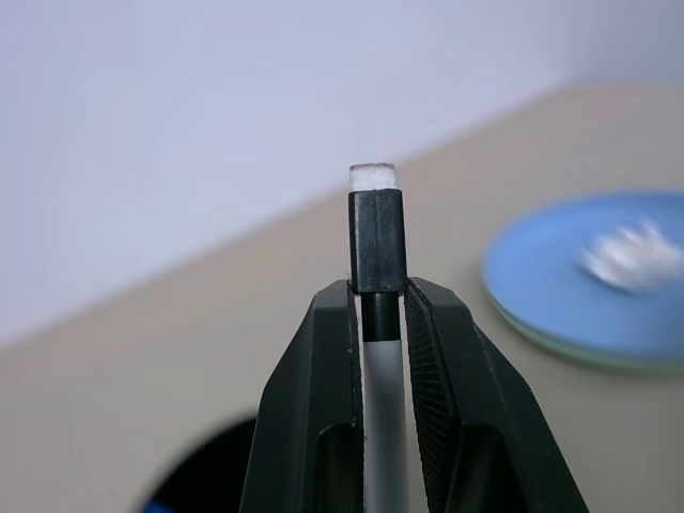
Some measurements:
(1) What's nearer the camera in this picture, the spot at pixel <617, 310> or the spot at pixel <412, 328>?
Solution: the spot at pixel <412, 328>
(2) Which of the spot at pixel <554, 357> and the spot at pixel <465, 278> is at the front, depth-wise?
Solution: the spot at pixel <554, 357>
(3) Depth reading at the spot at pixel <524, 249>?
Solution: 0.375m
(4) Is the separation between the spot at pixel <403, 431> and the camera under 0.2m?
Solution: yes
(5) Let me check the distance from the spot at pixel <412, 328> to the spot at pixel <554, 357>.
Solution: 0.240m
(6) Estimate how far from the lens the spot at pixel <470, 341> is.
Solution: 0.071m
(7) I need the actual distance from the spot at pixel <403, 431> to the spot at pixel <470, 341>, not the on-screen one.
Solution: 0.040m
